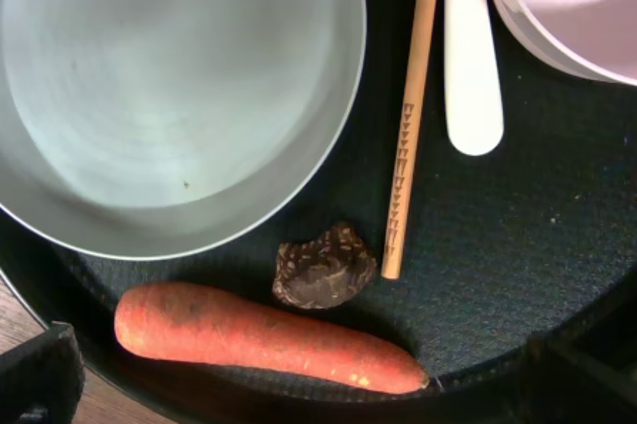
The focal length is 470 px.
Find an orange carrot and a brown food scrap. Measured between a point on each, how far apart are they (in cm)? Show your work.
Orange carrot: at (267, 336), depth ≈ 18.4 cm
Brown food scrap: at (324, 269), depth ≈ 18.2 cm
Gap in the image plane ≈ 3.5 cm
Depth gap = 18.4 - 18.2 = 0.2 cm
Total distance = sqrt(gap in the image plane^2 + depth gap^2) = sqrt(3.5^2 + 0.2^2) = 3.5 cm
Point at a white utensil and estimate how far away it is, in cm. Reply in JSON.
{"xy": [470, 57], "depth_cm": 18.8}
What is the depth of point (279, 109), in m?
0.203
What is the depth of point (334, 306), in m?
0.190
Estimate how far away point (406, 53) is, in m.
0.198
